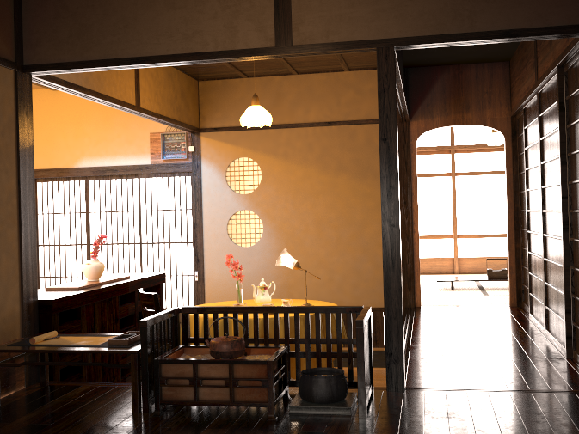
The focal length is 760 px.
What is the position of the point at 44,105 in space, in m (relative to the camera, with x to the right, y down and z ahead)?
(-2.92, -1.33, 9.01)

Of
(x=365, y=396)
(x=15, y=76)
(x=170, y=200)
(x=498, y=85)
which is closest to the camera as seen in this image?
(x=365, y=396)

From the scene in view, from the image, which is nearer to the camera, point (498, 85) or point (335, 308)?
point (335, 308)

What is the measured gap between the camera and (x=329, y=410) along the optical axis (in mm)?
3972

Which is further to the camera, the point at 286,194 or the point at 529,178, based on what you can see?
the point at 286,194

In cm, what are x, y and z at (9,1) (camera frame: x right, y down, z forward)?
(-175, -135, 473)

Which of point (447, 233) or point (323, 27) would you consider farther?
point (447, 233)

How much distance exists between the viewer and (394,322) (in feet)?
14.6

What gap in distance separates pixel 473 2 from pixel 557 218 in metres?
1.94

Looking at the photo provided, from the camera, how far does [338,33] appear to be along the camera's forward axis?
4.49m

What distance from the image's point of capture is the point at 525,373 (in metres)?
4.84

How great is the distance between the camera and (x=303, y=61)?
781 centimetres

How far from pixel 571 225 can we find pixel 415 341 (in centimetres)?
156

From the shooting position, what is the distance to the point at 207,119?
8661 mm

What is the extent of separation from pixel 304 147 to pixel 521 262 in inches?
103

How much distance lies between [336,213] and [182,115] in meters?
1.98

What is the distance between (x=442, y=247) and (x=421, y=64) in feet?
29.0

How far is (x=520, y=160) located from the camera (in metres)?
8.02

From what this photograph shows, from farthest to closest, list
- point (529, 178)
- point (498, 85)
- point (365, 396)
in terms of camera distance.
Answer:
point (498, 85), point (529, 178), point (365, 396)

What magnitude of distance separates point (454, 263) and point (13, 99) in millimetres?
8836

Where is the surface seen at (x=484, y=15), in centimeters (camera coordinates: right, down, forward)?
(111, -115, 435)

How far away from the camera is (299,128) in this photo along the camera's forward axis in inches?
334

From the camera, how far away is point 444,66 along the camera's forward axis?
322 inches
